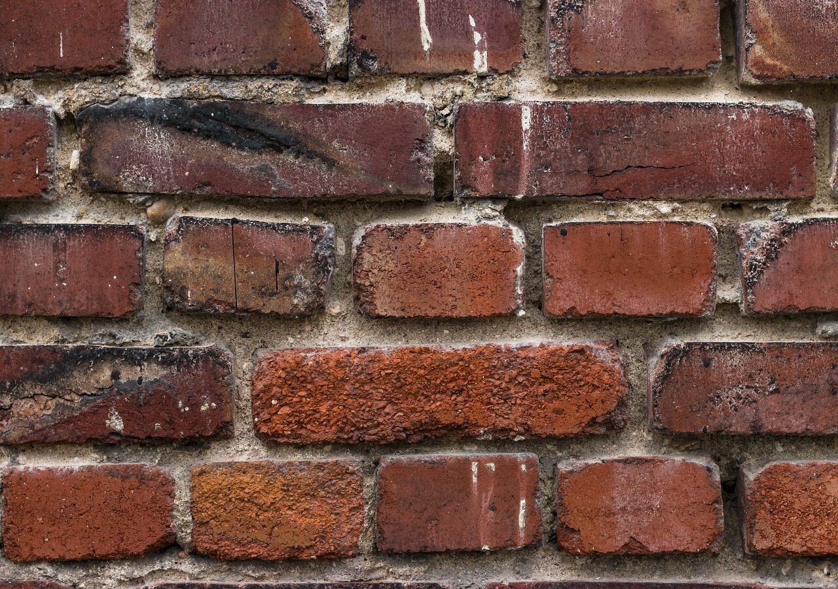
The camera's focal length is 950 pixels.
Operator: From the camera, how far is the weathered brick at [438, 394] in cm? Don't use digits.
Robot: sixty-two centimetres
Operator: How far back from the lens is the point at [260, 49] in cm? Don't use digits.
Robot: sixty-three centimetres
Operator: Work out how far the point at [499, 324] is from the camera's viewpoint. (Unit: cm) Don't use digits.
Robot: sixty-four centimetres
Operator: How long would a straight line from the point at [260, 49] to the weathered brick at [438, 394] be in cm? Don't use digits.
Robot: twenty-six centimetres
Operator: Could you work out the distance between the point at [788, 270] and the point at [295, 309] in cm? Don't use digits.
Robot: thirty-three centimetres
